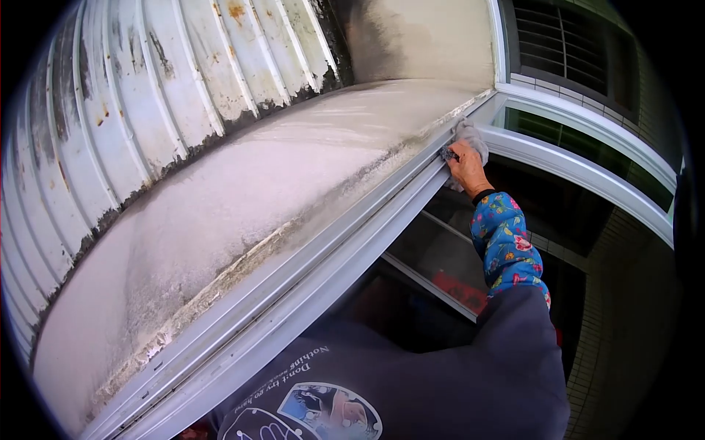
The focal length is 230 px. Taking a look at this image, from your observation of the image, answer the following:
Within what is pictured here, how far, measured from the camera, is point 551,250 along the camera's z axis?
1294 mm

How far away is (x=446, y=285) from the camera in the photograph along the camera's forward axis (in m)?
1.857

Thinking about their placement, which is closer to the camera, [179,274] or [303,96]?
[179,274]

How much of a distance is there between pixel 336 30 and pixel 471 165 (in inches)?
59.51

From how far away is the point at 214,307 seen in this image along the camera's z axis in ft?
0.712

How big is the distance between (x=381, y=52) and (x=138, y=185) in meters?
1.572

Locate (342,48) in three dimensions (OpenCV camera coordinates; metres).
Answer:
(-0.007, -1.253, 1.242)

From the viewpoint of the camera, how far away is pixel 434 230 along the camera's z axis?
191.6cm

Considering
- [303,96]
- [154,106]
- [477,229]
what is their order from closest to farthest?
[477,229], [154,106], [303,96]

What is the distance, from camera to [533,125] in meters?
1.099

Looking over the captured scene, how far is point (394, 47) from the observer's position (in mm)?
995

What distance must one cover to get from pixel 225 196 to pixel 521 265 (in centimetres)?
50.3

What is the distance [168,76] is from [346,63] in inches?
45.64

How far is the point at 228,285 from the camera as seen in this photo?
0.759ft

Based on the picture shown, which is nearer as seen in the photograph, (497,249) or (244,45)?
(497,249)

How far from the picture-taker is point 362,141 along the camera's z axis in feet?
1.371

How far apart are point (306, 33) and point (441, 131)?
1315 millimetres

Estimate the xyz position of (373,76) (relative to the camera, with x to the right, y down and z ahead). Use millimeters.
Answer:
(193, -993, 1258)

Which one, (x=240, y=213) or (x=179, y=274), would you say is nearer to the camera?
(x=179, y=274)

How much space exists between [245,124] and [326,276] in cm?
112.1

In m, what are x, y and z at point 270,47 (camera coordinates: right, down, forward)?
(-0.438, -1.067, 0.983)

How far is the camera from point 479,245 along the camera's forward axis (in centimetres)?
34.9

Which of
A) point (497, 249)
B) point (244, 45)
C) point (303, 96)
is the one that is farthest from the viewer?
point (303, 96)
